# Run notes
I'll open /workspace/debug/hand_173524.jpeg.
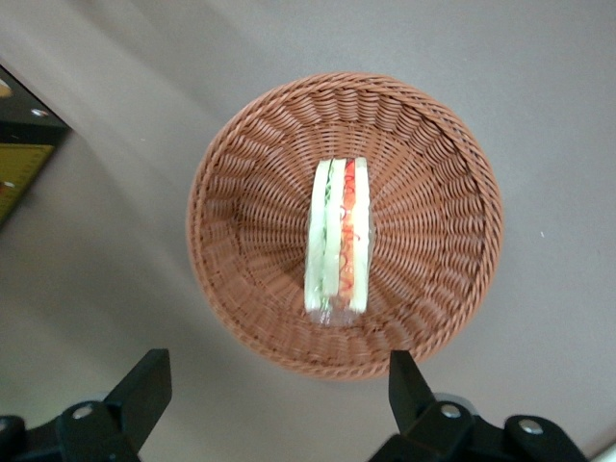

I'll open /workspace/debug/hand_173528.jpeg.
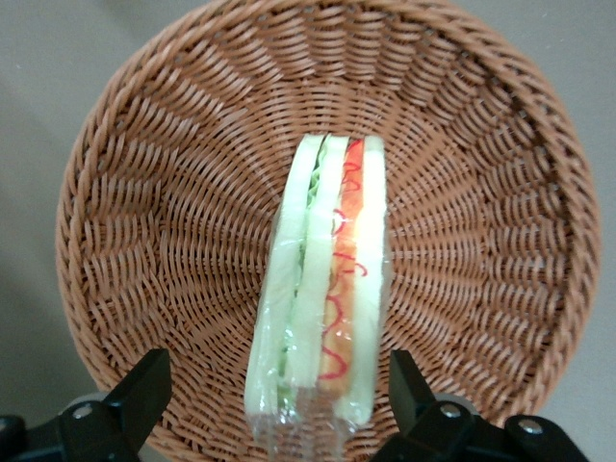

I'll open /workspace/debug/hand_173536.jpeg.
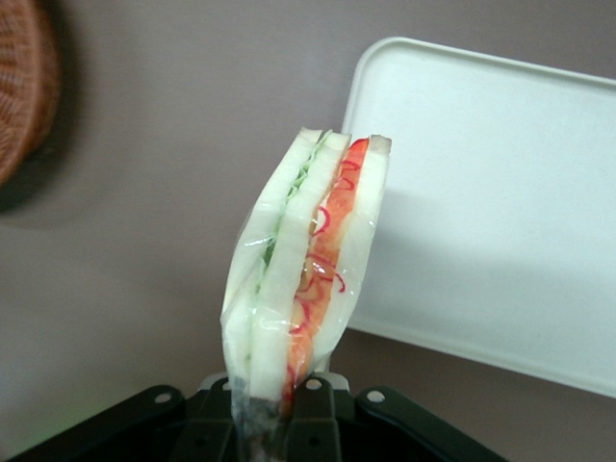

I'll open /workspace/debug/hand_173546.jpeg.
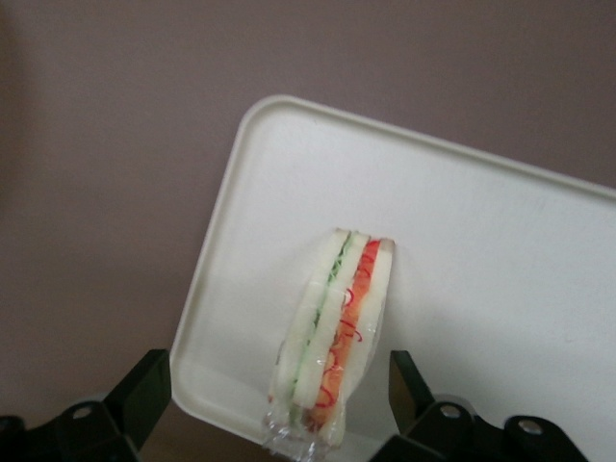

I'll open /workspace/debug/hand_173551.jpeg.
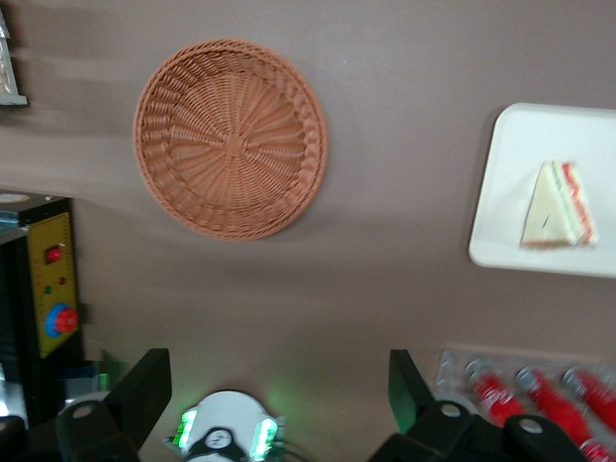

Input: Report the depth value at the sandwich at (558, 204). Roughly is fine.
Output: 576 mm.
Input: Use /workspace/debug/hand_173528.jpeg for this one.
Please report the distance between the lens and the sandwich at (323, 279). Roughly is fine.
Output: 157 mm.
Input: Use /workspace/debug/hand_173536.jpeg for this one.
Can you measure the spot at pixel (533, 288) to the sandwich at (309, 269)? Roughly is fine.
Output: 289 mm.
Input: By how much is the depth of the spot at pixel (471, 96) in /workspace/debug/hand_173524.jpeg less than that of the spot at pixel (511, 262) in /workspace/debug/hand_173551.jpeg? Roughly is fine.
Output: 286 mm.
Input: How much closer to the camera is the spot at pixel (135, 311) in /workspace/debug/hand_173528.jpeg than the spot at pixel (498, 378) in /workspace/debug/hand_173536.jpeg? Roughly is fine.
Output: 139 mm.
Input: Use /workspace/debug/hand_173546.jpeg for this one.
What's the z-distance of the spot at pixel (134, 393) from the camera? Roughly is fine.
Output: 117 mm.
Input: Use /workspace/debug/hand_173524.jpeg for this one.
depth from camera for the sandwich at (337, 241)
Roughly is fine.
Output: 308 mm.
